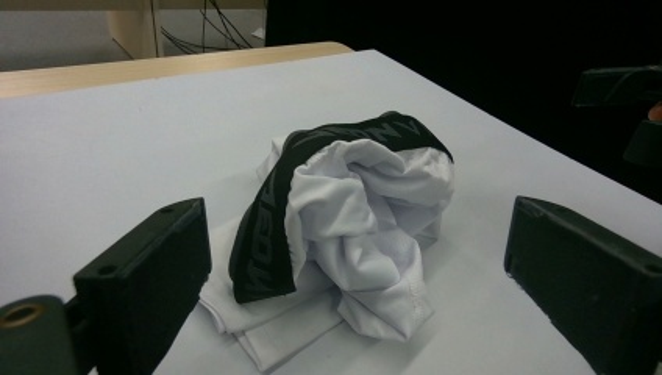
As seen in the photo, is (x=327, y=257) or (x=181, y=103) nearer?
(x=327, y=257)

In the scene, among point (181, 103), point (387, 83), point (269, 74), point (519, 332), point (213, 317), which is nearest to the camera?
point (213, 317)

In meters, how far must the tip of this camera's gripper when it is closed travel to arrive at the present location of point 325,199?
0.046

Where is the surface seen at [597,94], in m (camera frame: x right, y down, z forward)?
(0.184, -0.065, 0.232)

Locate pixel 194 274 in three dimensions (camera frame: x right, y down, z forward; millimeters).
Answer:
(-33, 21, 81)

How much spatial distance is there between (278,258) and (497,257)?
21.5cm

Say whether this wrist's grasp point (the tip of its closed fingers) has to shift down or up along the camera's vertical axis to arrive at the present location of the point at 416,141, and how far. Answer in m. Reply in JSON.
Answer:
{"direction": "up", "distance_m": 0.036}

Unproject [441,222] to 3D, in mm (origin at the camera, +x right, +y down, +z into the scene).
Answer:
(103, 32, 316)

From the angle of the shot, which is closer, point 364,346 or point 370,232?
point 370,232

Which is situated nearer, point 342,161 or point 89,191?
point 342,161

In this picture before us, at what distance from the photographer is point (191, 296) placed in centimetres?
8.0

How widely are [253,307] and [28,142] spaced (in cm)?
25.2

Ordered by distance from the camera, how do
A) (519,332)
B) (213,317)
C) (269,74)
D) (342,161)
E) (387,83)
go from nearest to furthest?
(342,161) < (213,317) < (519,332) < (269,74) < (387,83)

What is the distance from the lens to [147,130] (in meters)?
0.333

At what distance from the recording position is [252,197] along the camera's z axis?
0.295 m

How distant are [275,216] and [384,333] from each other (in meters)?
0.099

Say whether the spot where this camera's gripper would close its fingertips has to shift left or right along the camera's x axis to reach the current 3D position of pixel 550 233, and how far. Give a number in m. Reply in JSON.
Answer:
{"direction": "right", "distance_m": 0.039}

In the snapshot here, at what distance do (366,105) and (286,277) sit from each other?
1.114 feet

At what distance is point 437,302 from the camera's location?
0.254 metres

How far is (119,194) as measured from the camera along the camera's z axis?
0.267 meters

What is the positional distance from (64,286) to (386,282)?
7.70 inches

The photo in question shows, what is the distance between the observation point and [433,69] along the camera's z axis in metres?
1.002

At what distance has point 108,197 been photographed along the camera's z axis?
262mm

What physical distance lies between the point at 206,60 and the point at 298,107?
198 millimetres

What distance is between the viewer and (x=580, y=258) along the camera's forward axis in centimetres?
6.8

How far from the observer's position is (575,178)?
1.405 ft

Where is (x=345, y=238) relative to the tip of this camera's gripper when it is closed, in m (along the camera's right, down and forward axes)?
(-0.002, 0.018, 0.058)
